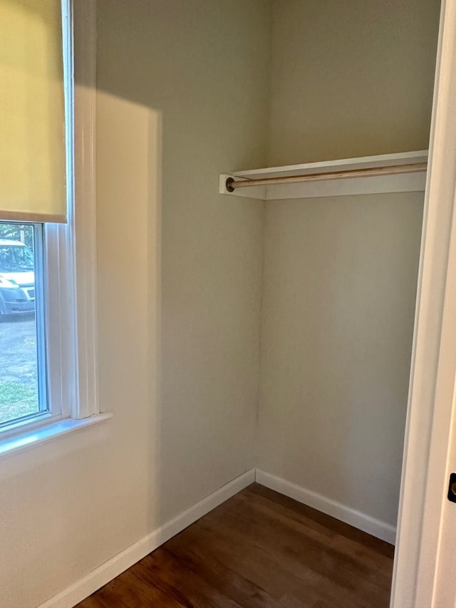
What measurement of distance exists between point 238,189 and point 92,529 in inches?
62.3

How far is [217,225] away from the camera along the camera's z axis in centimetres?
209

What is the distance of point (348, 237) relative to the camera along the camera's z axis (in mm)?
2064

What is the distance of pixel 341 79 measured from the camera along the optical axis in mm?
2020

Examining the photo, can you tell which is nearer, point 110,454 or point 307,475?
point 110,454

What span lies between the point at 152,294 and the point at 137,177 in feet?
1.52

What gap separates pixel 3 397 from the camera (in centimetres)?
151

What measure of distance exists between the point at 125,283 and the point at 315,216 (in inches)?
38.7

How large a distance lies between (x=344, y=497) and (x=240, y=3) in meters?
2.38

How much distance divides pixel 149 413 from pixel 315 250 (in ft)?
3.55

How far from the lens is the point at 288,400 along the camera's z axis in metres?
2.38

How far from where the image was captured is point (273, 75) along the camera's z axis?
7.38 feet

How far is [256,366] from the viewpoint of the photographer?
2455 mm

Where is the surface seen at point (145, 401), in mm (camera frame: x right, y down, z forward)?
(-344, 409, 1884)

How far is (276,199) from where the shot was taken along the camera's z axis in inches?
90.2

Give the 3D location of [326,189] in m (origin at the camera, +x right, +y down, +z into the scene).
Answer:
(0.46, -0.53, 2.10)

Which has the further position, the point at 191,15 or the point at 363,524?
the point at 363,524

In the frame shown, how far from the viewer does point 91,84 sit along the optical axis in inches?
59.4

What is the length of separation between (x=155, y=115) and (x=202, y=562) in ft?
6.10

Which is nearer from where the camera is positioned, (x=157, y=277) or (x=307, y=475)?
(x=157, y=277)

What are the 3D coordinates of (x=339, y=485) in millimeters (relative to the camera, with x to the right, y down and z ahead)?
(554, 903, 2238)
